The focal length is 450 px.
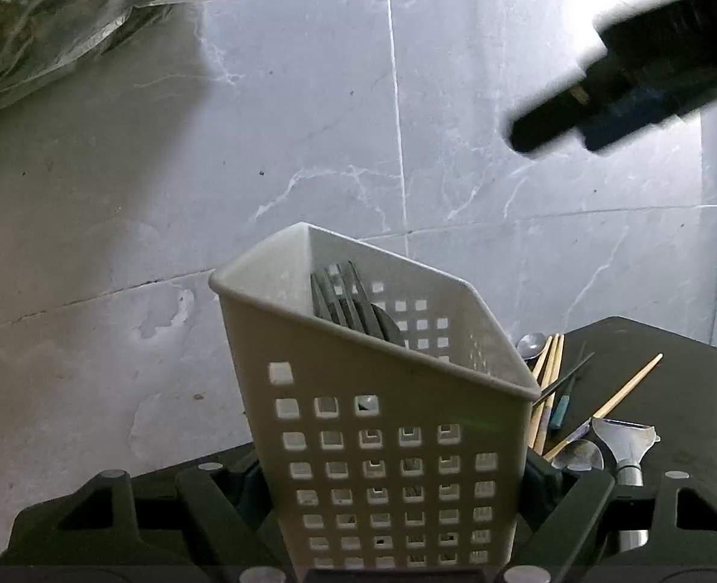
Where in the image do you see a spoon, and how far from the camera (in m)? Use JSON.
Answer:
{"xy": [532, 343], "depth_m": 0.449}

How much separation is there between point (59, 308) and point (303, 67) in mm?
242

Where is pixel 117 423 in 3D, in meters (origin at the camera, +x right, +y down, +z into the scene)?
(-0.180, 0.092, 0.289)

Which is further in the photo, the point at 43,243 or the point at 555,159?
the point at 555,159

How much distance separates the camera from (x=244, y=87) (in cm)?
29.0

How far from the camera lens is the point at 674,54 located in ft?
0.33

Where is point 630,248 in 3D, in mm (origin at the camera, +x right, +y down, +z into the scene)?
(362, -65, 524)

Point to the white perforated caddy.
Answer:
(391,455)

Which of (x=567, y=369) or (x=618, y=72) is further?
(x=567, y=369)

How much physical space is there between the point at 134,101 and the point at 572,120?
10.42 inches

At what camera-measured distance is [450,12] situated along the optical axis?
1.133 feet

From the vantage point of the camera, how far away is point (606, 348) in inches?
17.16

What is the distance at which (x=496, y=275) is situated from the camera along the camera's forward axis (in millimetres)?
422

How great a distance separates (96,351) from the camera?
0.905ft

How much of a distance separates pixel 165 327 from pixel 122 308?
0.04 m

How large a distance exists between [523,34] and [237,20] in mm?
281

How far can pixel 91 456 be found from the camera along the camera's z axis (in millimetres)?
283

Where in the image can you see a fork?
[346, 301]

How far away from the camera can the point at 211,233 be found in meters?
0.30

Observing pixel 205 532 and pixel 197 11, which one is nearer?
pixel 205 532
